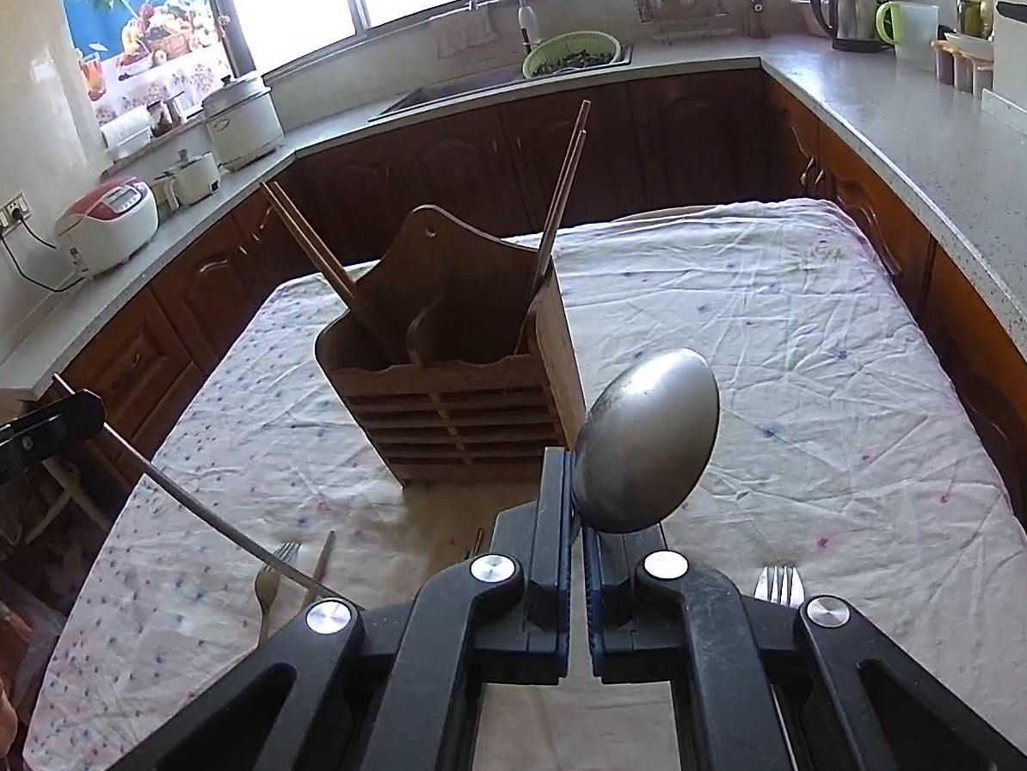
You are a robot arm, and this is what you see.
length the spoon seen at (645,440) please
0.037 meters

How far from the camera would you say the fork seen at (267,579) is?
0.310 meters

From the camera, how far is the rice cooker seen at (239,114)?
1.473 meters

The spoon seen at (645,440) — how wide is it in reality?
0.023 meters

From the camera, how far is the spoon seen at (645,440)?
0.087 meters

